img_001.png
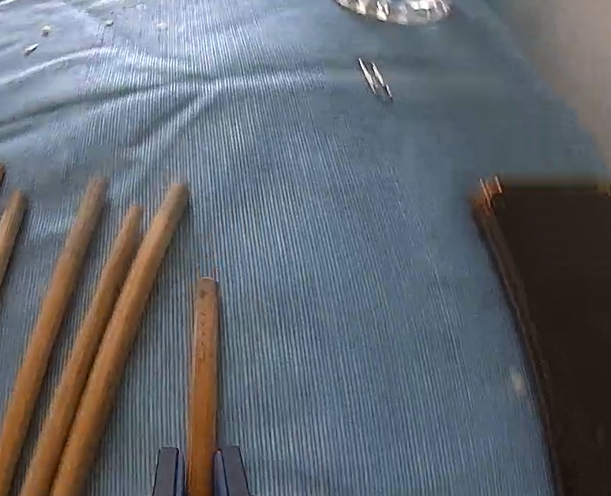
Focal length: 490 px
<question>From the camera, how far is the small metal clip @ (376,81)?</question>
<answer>216 mm</answer>
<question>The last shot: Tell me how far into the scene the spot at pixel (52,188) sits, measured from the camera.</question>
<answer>167 mm</answer>
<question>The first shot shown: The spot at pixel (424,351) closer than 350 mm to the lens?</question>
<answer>yes</answer>
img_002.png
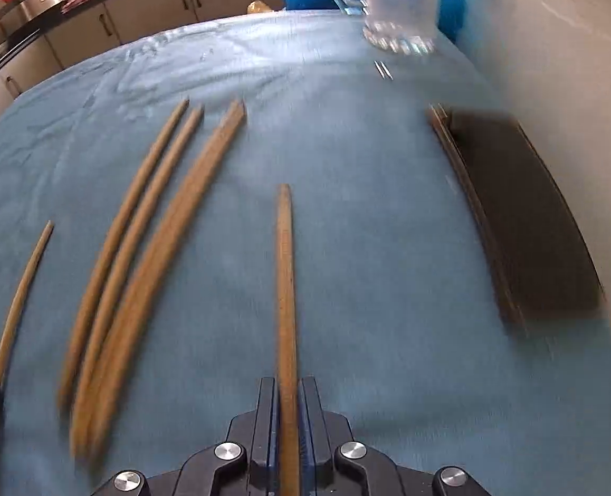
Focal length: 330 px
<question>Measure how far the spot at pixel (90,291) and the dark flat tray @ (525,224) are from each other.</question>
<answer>242 mm</answer>
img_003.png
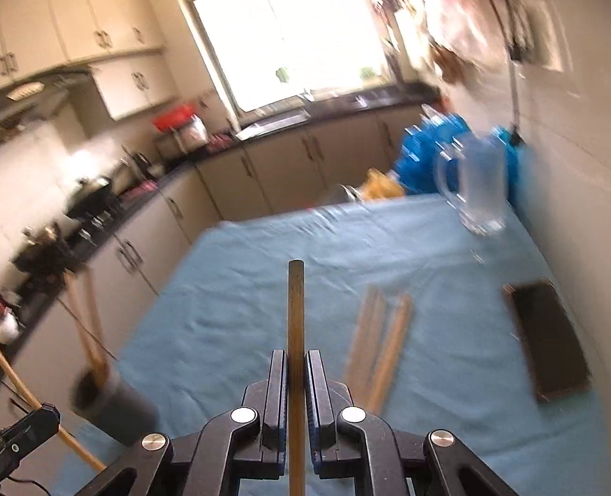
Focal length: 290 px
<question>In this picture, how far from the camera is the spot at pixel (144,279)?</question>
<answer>1173 mm</answer>
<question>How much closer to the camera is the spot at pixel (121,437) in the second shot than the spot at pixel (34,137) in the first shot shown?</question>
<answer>77 mm</answer>
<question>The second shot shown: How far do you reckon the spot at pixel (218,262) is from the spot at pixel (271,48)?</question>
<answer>254 mm</answer>
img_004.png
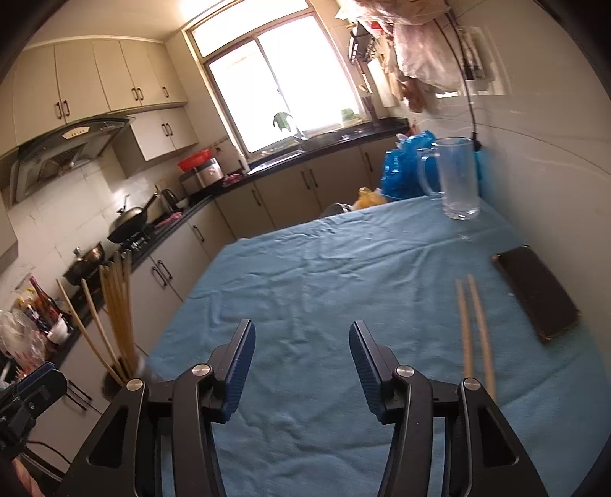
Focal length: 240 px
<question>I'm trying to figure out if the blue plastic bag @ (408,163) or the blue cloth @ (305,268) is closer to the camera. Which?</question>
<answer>the blue cloth</answer>
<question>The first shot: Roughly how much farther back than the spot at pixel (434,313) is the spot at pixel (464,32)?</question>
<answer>106 mm</answer>
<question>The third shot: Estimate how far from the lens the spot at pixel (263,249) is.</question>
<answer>561 mm</answer>
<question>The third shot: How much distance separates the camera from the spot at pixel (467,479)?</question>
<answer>47 mm</answer>
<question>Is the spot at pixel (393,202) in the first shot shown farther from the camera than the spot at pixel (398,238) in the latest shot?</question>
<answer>no</answer>
